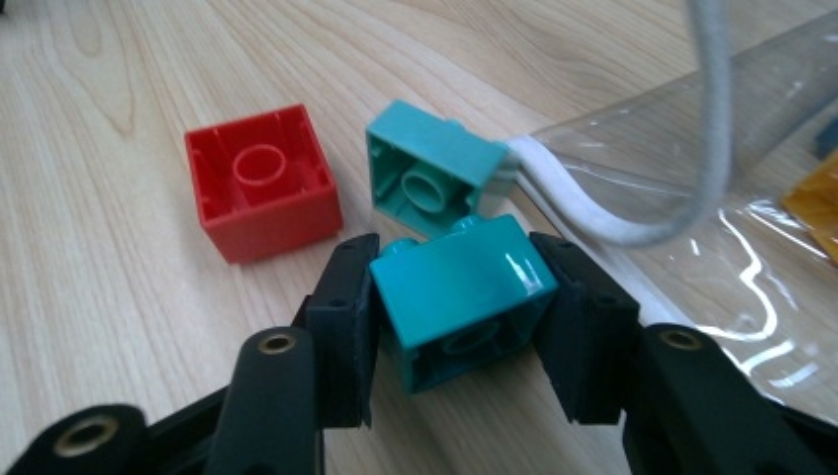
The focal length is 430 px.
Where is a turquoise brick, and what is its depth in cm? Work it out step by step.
Location: (467, 285)
Endpoints: (390, 322), (547, 269)
Size in the image = sqrt((547 - 390)**2 + (322 - 269)**2) = 166 px
Physical size ~ 2.9 cm
Depth = focal length * physical size / size in the image = 430 * 2.9 / 166 = 7.5 cm
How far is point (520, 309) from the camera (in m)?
0.08
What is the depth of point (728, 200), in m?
0.13
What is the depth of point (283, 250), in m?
0.12
